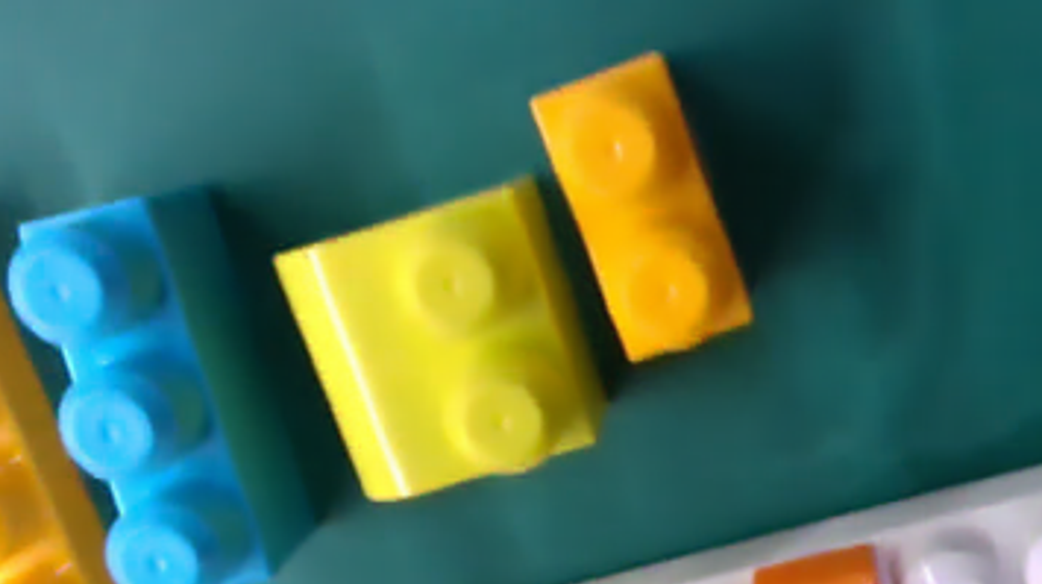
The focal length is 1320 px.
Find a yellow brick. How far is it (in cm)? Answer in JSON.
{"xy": [432, 300], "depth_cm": 29.0}
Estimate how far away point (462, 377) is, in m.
0.304
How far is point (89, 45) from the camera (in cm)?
33.2
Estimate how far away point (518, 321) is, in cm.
30.8
